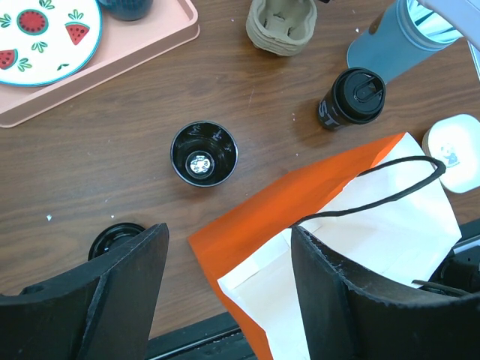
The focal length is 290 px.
Is the bag or is the black lid seen at (361, 89) the farther one from the camera? the black lid
How far should the jaws open to grab the black lid seen at (361, 89)? In cm, please. 7.5 cm
